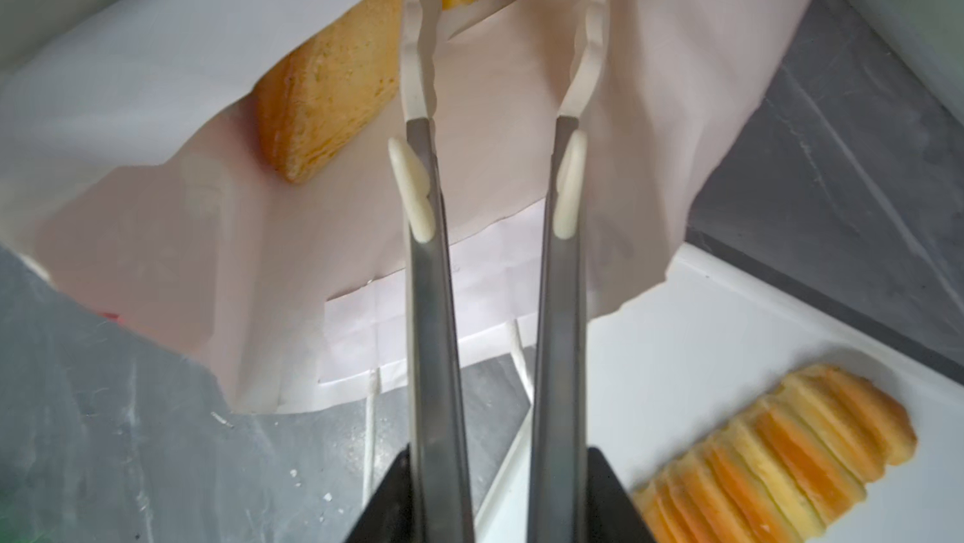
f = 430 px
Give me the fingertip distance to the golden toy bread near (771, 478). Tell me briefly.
About 171 mm straight-line.
